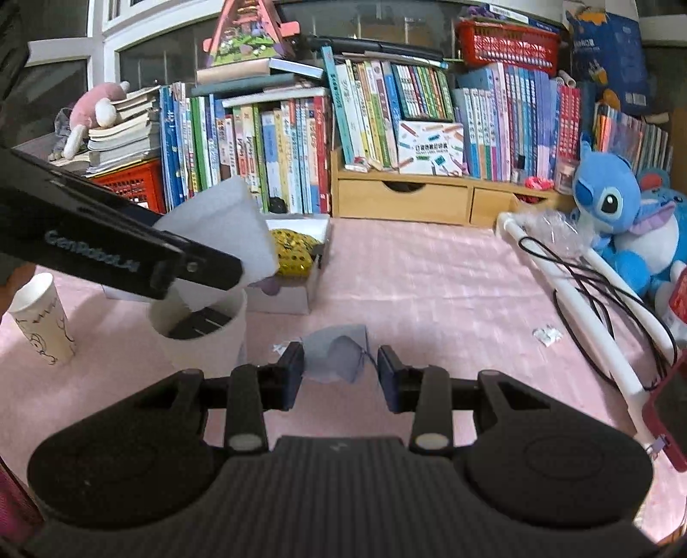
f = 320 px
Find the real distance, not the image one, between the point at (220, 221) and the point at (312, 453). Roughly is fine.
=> 13 centimetres or so.
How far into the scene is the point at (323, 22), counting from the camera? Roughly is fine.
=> The camera is 61 centimetres from the point at (323, 22).
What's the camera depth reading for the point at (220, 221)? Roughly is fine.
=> Maybe 16 centimetres.
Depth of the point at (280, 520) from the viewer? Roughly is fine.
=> That's 4 centimetres.
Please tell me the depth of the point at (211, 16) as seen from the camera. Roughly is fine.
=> Its depth is about 57 centimetres.
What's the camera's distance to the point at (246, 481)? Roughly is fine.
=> Somewhere near 4 centimetres.
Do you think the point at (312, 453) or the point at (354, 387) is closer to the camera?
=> The point at (312, 453) is closer.
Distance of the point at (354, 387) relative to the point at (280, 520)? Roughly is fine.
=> roughly 23 centimetres
